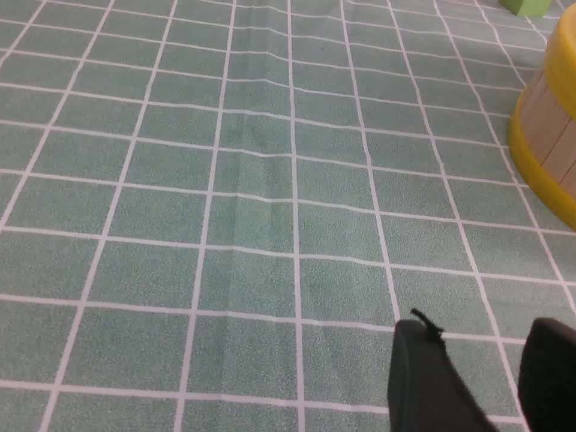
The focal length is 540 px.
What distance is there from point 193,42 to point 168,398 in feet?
0.975

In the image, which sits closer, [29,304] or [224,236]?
[29,304]

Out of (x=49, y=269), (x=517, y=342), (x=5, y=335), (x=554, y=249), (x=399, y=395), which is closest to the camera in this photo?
(x=399, y=395)

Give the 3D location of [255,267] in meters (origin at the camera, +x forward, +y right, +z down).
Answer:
(0.272, -0.016, 0.026)

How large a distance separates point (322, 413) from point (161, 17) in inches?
13.70

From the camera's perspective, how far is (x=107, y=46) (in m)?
0.394

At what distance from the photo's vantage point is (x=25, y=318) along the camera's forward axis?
0.745 feet

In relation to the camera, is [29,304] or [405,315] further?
[405,315]

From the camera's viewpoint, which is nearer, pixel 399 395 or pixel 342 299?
pixel 399 395

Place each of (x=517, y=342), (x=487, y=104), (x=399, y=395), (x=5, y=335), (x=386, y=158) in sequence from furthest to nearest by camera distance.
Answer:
(x=487, y=104) → (x=386, y=158) → (x=517, y=342) → (x=5, y=335) → (x=399, y=395)

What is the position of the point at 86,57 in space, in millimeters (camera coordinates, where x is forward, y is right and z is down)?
(378, -142, -111)

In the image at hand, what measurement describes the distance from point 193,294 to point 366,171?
0.148m

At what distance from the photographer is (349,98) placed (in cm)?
40.7

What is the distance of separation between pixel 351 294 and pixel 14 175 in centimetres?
18.8

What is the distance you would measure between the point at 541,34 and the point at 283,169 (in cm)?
38.0

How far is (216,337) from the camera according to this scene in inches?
9.43

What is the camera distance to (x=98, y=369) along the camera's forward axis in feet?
0.715

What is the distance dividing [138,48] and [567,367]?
37.5cm

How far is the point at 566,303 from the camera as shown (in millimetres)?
294

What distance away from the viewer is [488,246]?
31.6cm

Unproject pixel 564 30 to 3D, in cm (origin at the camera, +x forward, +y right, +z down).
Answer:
(32.8, 16.2, -10.9)

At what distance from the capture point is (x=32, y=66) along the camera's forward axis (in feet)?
1.174

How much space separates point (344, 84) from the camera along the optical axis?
421 mm
